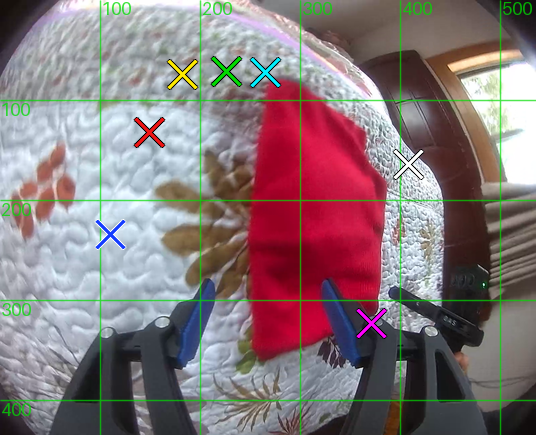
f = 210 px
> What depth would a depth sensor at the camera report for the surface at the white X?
0.464 m
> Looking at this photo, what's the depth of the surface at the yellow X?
0.147 m
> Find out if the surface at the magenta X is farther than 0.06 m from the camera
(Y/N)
Y
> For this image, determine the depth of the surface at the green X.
0.172 m
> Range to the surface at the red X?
0.142 m
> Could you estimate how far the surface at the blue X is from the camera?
0.122 m
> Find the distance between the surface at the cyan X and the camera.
0.196 m
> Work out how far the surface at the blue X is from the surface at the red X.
0.091 m
